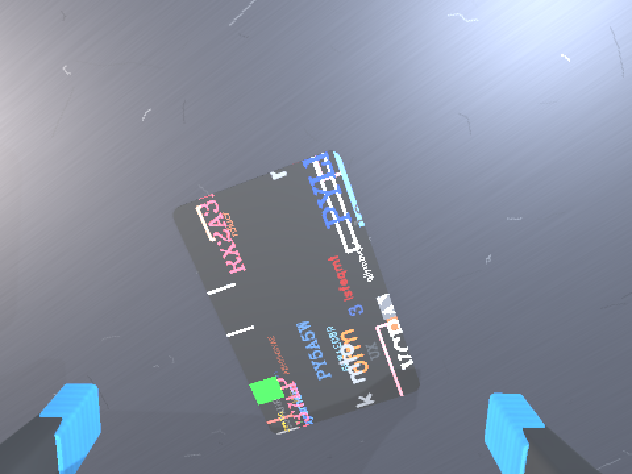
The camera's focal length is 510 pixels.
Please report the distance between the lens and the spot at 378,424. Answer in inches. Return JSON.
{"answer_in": 7}
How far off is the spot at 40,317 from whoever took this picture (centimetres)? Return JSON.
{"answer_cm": 17}
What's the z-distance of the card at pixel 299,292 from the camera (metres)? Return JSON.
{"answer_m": 0.16}
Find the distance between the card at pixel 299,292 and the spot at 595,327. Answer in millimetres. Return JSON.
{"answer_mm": 97}
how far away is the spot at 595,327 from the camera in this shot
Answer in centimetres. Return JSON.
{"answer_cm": 17}
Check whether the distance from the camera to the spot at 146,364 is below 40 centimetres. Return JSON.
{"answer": true}
